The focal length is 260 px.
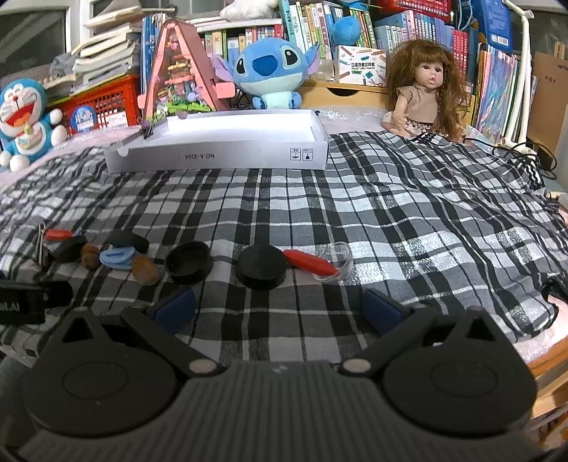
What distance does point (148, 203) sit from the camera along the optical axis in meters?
0.24

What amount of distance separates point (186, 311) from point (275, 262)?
72 mm

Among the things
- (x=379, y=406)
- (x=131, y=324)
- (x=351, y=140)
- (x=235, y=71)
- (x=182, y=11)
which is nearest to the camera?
(x=379, y=406)

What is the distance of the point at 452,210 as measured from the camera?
0.22 metres

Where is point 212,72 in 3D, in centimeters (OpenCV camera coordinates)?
(-14.7, -33.4, 49.4)

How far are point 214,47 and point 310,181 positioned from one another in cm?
48.5

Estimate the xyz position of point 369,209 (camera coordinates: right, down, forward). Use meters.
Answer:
(0.082, -0.016, 0.235)

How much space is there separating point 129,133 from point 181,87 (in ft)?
0.54

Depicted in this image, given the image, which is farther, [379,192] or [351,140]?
[351,140]

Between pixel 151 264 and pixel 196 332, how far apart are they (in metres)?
0.06

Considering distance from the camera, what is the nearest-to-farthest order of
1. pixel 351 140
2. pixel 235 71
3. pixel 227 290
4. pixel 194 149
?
pixel 227 290 → pixel 194 149 → pixel 351 140 → pixel 235 71

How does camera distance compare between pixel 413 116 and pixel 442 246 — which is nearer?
pixel 442 246

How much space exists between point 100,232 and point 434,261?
0.946ft

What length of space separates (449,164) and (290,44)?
36.4 cm

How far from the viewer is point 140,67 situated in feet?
1.65

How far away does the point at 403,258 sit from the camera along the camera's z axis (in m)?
0.18

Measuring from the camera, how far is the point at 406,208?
22.6cm

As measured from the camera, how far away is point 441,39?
0.47 meters

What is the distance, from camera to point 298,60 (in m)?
0.43

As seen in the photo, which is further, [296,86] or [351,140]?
[296,86]

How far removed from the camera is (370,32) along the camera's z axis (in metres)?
0.51

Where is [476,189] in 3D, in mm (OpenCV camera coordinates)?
(258, -48, 278)

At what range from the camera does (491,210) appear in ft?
0.71
